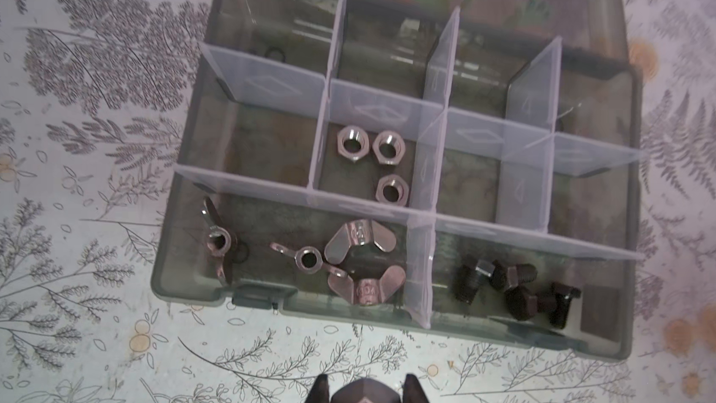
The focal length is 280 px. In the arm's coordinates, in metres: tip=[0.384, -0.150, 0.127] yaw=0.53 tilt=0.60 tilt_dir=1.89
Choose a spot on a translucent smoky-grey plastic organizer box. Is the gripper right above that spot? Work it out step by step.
Translucent smoky-grey plastic organizer box: pixel (555, 97)
Spot straight below the gripper: (365, 391)
Error right in the picture ≈ 0.133 m
Error up in the picture ≈ 0.139 m
Picture right, in the arm's axes = (cos(yaw), sin(yaw)) = (cos(0.53), sin(0.53)) = (0.863, 0.506)
Picture up, in the arm's axes = (-sin(yaw), cos(yaw)) = (-0.506, 0.863)
Move = error right * picture right + error up * picture up = 0.133 * (0.863, 0.506) + 0.139 * (-0.506, 0.863) = (0.044, 0.187) m
Target = tip + move = (0.384, -0.150) + (0.044, 0.187) = (0.428, 0.037) m
Length of the move = sqrt(0.044^2 + 0.187^2) = 0.192 m
Lined up (within 0.02 m)? 0.192 >= 0.02, so no
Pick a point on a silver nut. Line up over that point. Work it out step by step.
Silver nut: pixel (352, 138)
Spot straight below the gripper: (365, 391)
Error right in the picture ≈ 0.007 m (measured in the arm's xy plane; from this camera angle, the point appears left of the landing spot)
Error up in the picture ≈ 0.128 m
Picture right, in the arm's axes = (cos(yaw), sin(yaw)) = (cos(0.53), sin(0.53)) = (0.863, 0.506)
Picture up, in the arm's axes = (-sin(yaw), cos(yaw)) = (-0.506, 0.863)
Move = error right * picture right + error up * picture up = 0.007 * (0.863, 0.506) + 0.128 * (-0.506, 0.863) = (-0.059, 0.114) m
Target = tip + move = (0.384, -0.150) + (-0.059, 0.114) = (0.325, -0.036) m
Length of the move = sqrt((-0.059)^2 + 0.114^2) = 0.128 m
Lined up before moving (within 0.02 m)? 0.128 >= 0.02, so no
